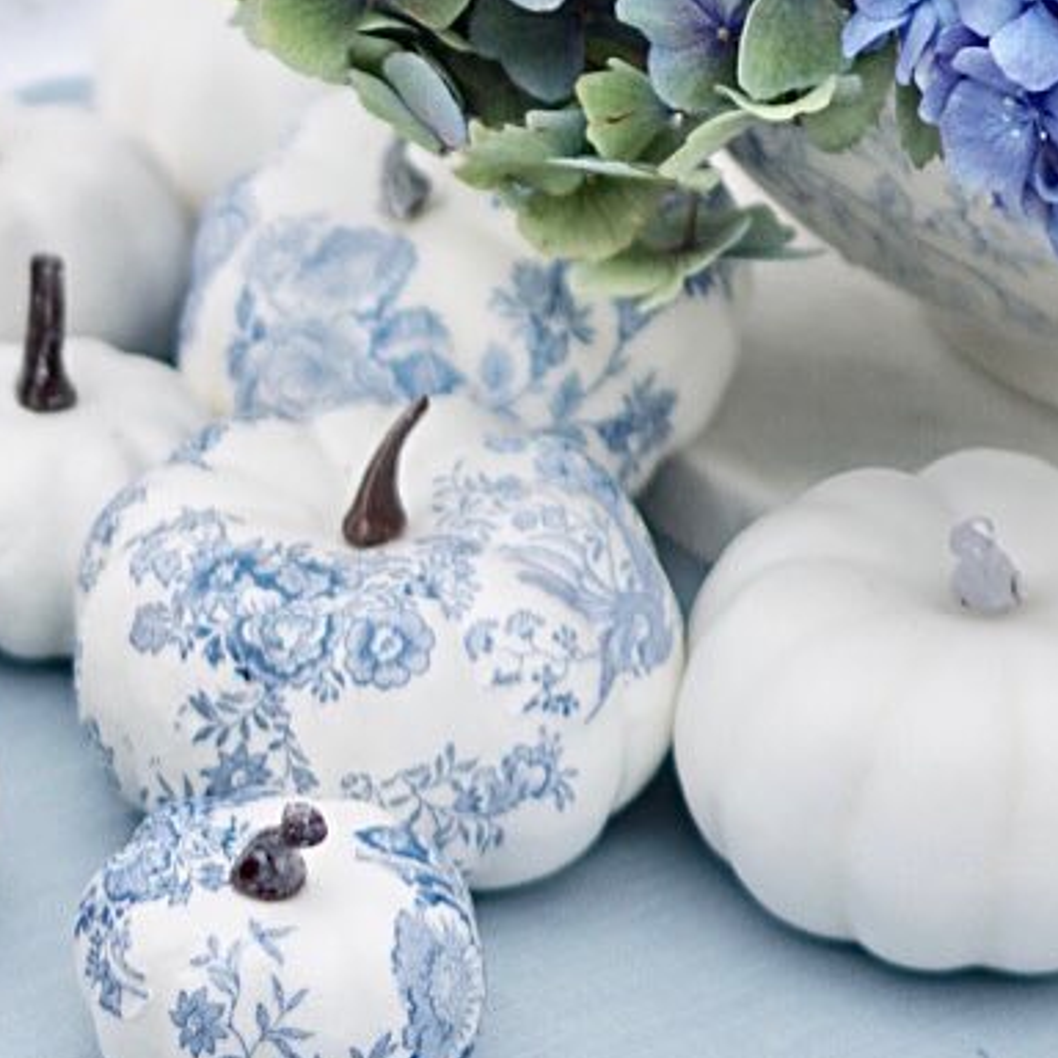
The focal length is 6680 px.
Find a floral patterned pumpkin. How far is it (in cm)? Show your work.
Location: (384, 632)
Edge pixels: (81, 585), (676, 673)
Apparent size = sqrt((676 - 81)^2 + (673 - 585)^2) = 601 px
Physical size: about 10.1 cm
Depth = focal length * physical size / apparent size = 6680 * 10.1 / 601 = 112.3 cm
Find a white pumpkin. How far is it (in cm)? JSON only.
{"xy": [979, 712], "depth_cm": 109.8}
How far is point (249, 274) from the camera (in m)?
1.203
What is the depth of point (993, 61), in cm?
105.9
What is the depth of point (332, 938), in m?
1.066
